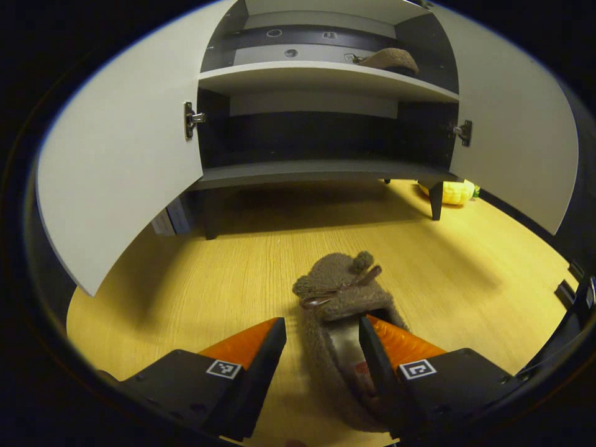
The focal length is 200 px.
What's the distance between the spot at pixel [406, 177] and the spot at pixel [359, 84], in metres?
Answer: It's about 0.240m.
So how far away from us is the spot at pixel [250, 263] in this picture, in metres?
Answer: I'd estimate 0.292m.
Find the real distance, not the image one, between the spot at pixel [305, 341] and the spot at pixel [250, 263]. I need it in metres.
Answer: Around 0.157m, point to point.
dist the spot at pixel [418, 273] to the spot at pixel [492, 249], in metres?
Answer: Estimated: 0.218m.
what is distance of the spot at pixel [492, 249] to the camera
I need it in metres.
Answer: Roughly 0.254m.
